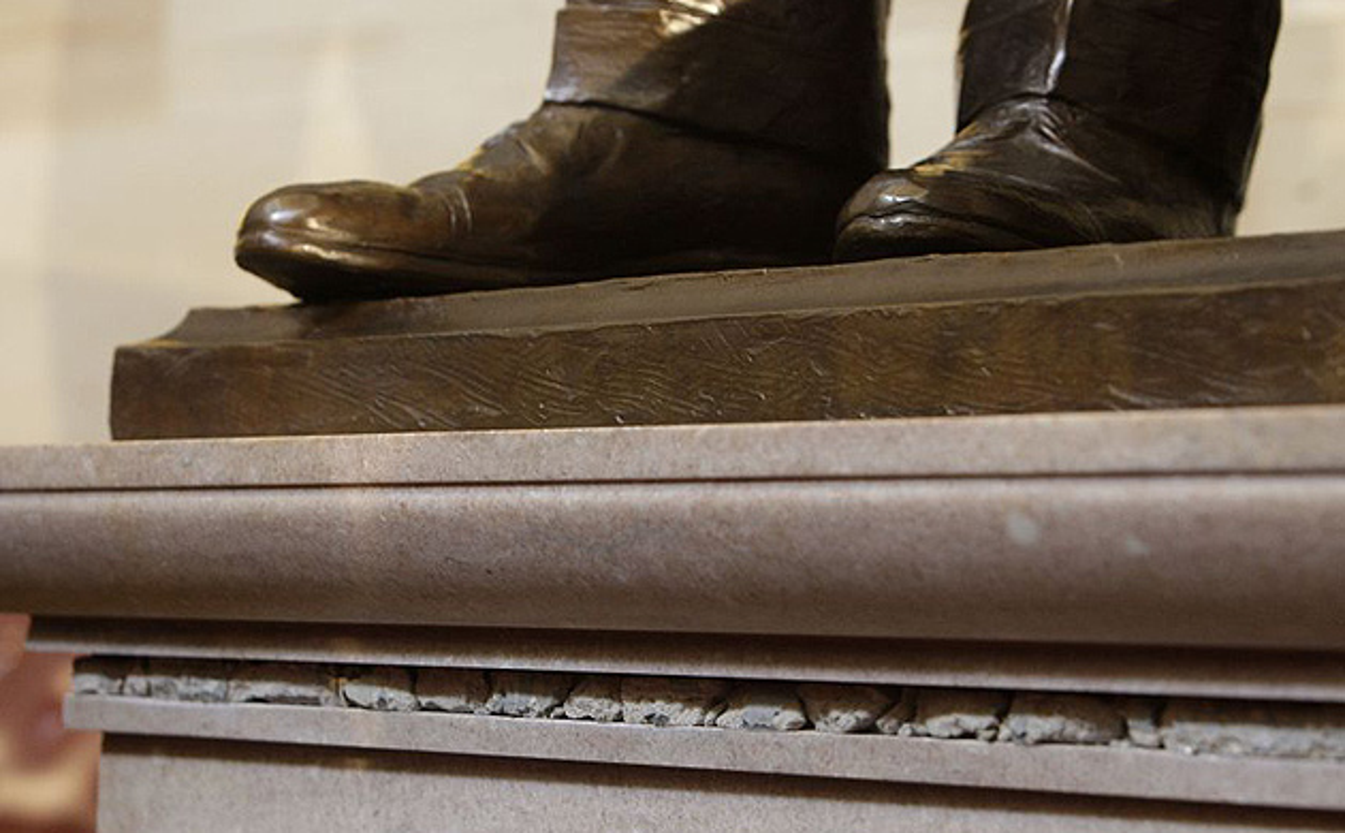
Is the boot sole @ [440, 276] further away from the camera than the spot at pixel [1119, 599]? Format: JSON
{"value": true}
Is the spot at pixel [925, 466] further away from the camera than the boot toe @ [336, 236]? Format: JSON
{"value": false}
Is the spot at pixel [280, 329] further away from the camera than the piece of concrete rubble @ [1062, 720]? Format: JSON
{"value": true}
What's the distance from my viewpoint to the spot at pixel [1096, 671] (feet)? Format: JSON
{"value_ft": 4.9}
